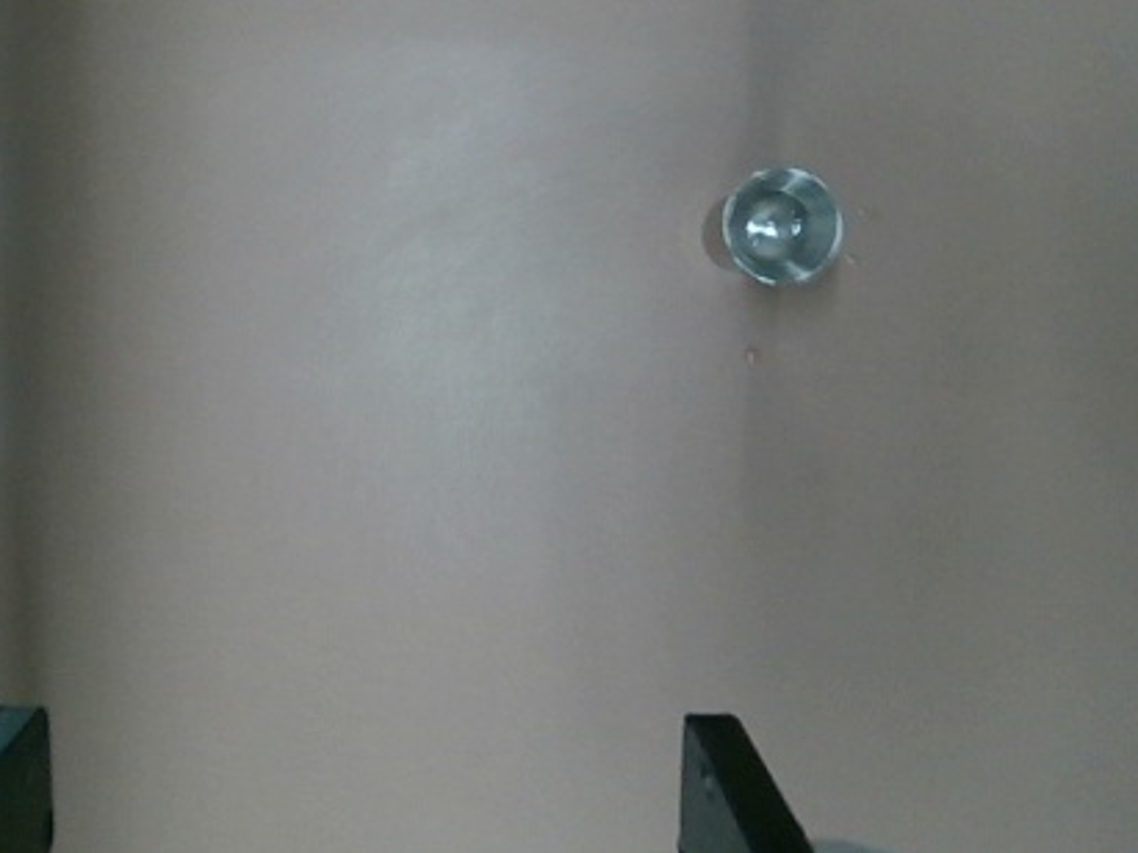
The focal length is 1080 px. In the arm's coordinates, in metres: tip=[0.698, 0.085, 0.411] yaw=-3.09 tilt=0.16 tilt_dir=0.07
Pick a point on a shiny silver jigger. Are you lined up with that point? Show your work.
Shiny silver jigger: pixel (782, 217)
Spot straight below the gripper: (541, 369)
Gap right in the image ≈ 0.123 m
Gap up in the image ≈ 0.079 m
Image right, in the arm's axes = (cos(yaw), sin(yaw)) = (cos(-3.09), sin(-3.09)) = (-0.999, -0.052)
Image up, in the arm's axes = (-sin(yaw), cos(yaw)) = (0.052, -0.999)
Move = gap right * image right + gap up * image up = 0.123 * (-0.999, -0.052) + 0.079 * (0.052, -0.999) = (-0.119, -0.085) m
Goal = tip + move = (0.698, 0.085) + (-0.119, -0.085) = (0.579, 0.000) m
Length of the move = sqrt((-0.119)^2 + (-0.085)^2) = 0.146 m
Lined up (within 0.02 m)? 0.146 >= 0.02, so no
